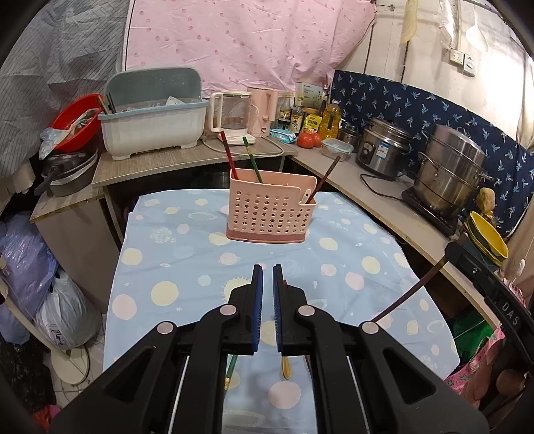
<question>Is the pink holed utensil basket at (267, 211) narrow enough to fit between fingers that open to 30 centimetres?</question>
<answer>yes</answer>
<question>Camera directions only: what left/right, up/down and forward/back move takes the green chopstick at (256, 169) to the pink holed utensil basket at (267, 211)? [centimeters] No need to be exact. Count right and down and forward as positive.</question>
<answer>2, 9, 0</answer>
